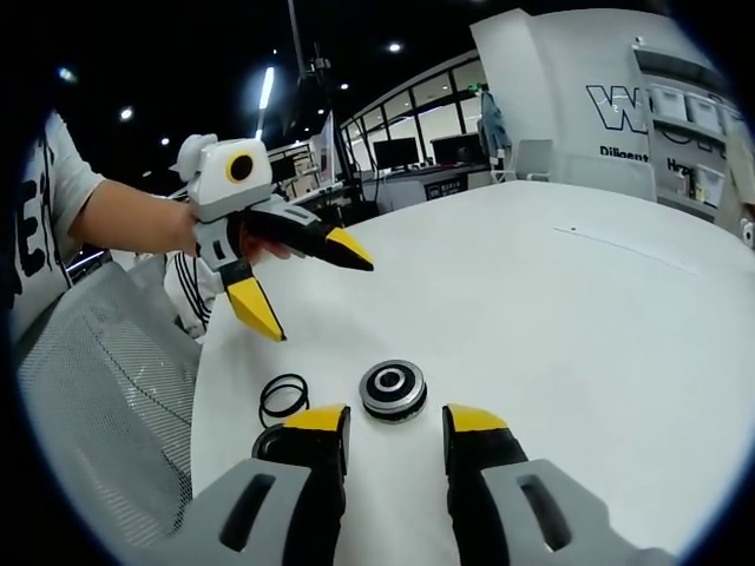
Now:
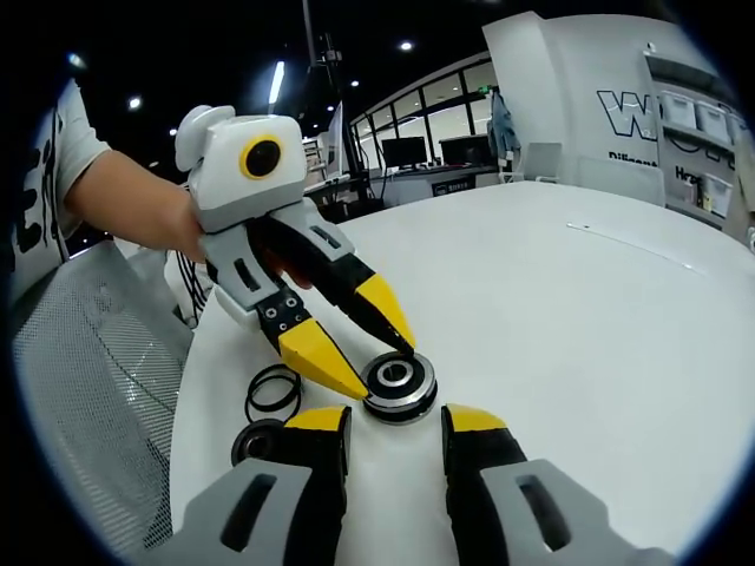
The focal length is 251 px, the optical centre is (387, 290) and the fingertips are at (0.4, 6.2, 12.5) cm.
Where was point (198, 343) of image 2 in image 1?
[208, 354]
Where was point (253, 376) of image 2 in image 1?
[264, 385]
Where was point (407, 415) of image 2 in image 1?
[401, 415]
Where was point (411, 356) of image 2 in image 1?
[403, 364]
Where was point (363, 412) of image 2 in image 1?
[363, 413]
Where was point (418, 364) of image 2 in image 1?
[409, 371]
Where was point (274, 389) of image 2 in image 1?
[285, 397]
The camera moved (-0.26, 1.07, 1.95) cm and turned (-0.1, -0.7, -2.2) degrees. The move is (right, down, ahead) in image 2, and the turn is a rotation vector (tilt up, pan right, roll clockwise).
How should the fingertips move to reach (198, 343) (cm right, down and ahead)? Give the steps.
In image 1: (208, 354)
Lens distortion: too large to triangulate
Estimated depth ≈ 23.3 cm
Right of the camera ≈ -22.7 cm
Down from the camera ≈ 6.4 cm
From the fingertips = (right, down, depth) − fingertips = (-22.7, 6.4, 23.3) − (0.4, 6.2, 12.5) = (-23.1, 0.2, 10.8) cm
Between the fingers? no
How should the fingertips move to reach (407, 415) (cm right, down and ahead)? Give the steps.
In image 1: (401, 415)
Lens distortion: small
Without the rotation = (401, 415) rotated by (0.1, 0.7, 2.2) degrees = (399, 415)
Disparity in x = 399 − 407 = -8 px, too small to triangulate
Estimated depth ≈ 11.6 cm
Right of the camera ≈ 1.0 cm
Down from the camera ≈ 6.4 cm
From the fingertips = (right, down, depth) − fingertips = (1.0, 6.4, 11.6) − (0.4, 6.2, 12.5) = (0.6, 0.2, -0.9) cm
Between the fingers? yes
